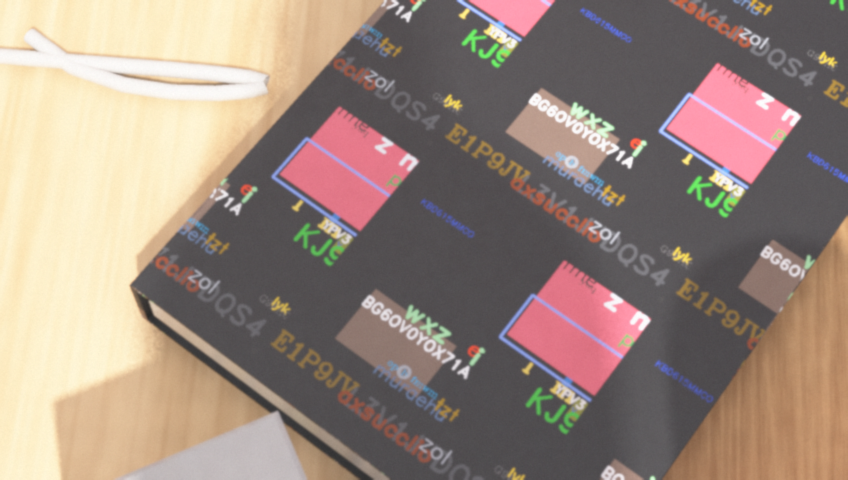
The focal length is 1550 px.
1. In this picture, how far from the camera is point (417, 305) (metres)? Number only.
0.360
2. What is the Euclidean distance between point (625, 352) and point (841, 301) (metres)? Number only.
0.068
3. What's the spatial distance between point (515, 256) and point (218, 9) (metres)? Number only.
0.113
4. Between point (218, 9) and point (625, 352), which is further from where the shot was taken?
point (218, 9)
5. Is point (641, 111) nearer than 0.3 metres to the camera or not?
no
